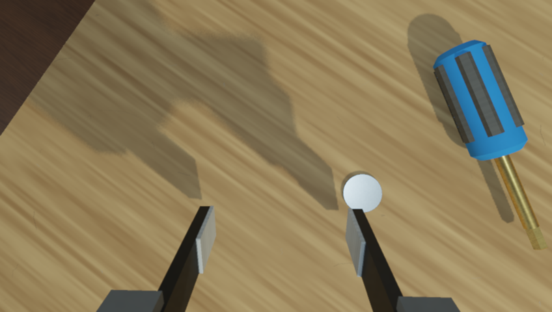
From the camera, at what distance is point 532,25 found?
0.526 ft

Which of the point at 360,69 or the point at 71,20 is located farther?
the point at 71,20

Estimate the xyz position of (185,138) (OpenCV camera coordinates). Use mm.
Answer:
(-49, -10, 172)

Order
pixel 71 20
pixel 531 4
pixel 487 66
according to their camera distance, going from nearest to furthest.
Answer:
pixel 487 66, pixel 531 4, pixel 71 20

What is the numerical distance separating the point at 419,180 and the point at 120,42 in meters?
0.178

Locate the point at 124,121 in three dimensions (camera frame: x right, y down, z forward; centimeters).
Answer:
(-8.4, -1.9, 17.5)

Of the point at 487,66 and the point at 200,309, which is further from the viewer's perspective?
the point at 200,309

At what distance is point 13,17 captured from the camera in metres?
1.181

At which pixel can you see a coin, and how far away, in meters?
(362, 192), 0.161 meters

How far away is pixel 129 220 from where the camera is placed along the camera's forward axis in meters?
0.172

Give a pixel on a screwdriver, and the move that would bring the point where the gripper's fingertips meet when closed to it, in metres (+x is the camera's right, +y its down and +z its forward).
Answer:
(487, 119), offset (0.089, -0.047, -0.011)

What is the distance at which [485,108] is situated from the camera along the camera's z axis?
137 mm

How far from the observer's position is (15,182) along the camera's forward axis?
17.9 centimetres

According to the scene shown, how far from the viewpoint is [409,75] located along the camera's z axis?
0.164m

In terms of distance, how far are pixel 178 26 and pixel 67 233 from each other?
0.425 feet

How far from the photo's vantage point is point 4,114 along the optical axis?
45.86 inches

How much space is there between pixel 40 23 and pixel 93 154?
1352 mm

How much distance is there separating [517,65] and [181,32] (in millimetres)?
177

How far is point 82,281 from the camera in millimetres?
173
